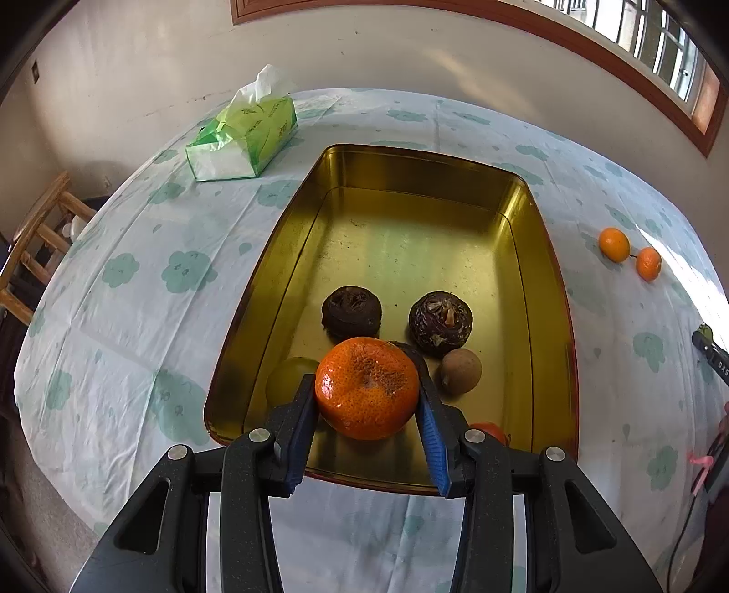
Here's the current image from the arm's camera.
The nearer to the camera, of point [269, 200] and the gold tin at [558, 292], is the gold tin at [558, 292].
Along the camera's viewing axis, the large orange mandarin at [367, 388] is 9.5 centimetres out.
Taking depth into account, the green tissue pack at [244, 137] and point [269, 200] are 8.1 centimetres apart.
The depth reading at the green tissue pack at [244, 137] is 23.2 centimetres.
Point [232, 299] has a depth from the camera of 19.0 centimetres.
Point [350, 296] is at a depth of 16.3 centimetres.
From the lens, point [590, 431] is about 13.7 centimetres away.
